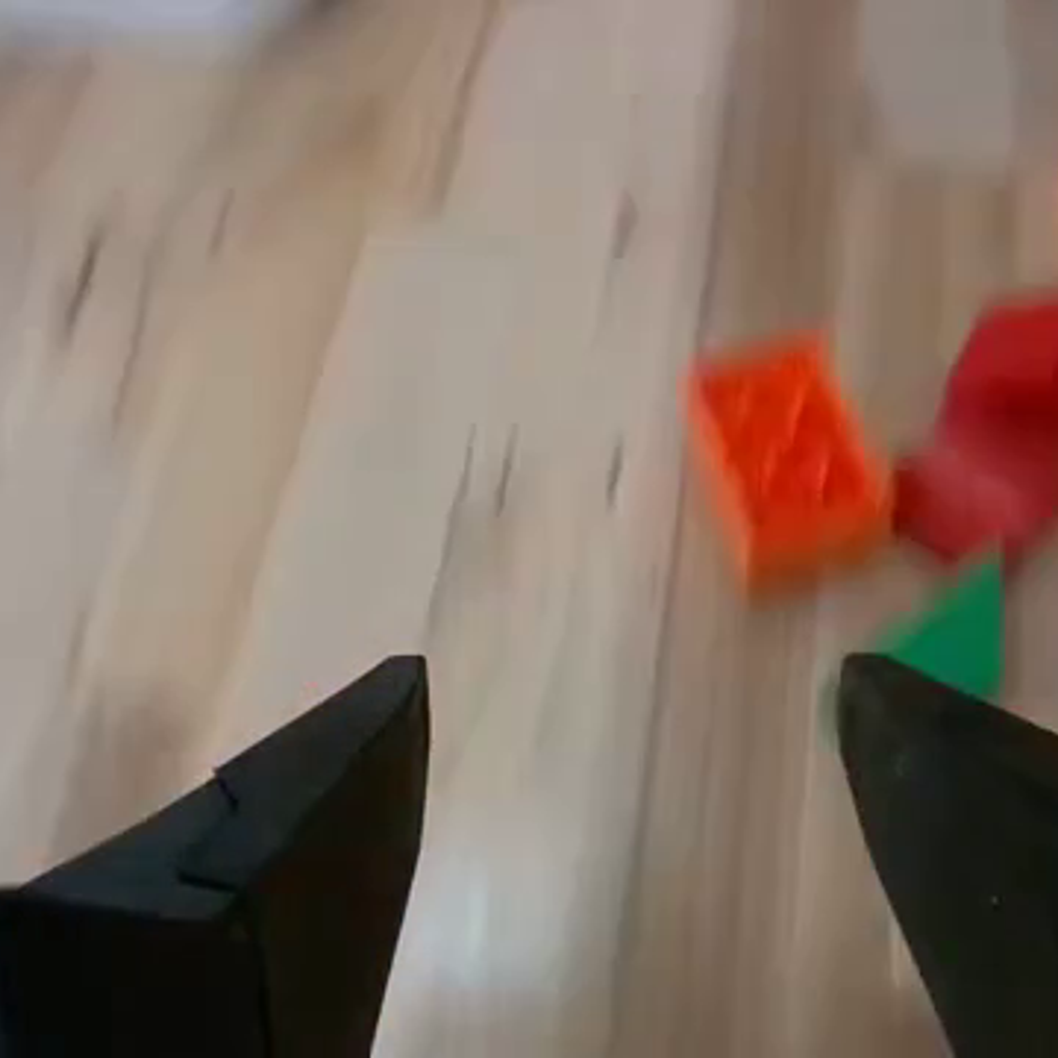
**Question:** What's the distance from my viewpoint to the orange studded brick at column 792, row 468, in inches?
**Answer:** It's 8.1 in away.

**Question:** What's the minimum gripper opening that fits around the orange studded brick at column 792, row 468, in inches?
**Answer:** My estimate is 1.4 in.

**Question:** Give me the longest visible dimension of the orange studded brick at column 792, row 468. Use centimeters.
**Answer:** It measures roughly 5.2 cm.

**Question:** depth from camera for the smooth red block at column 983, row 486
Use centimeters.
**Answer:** The depth is 20.0 cm.

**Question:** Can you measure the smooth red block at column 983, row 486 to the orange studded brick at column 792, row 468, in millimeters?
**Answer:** 40 mm

